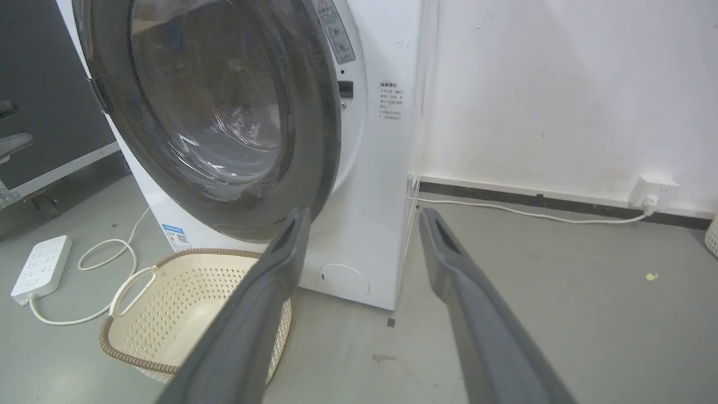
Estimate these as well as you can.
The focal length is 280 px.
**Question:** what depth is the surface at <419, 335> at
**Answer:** 0.58 m

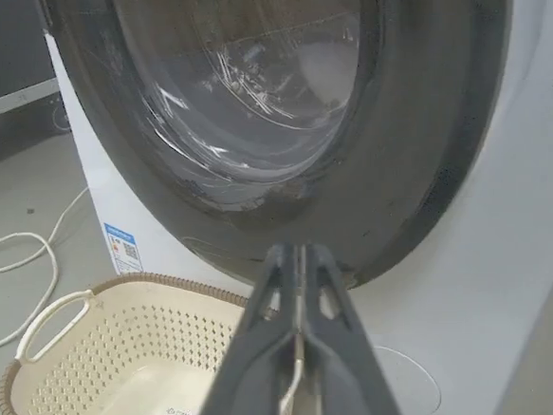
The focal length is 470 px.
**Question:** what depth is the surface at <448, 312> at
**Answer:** 0.44 m

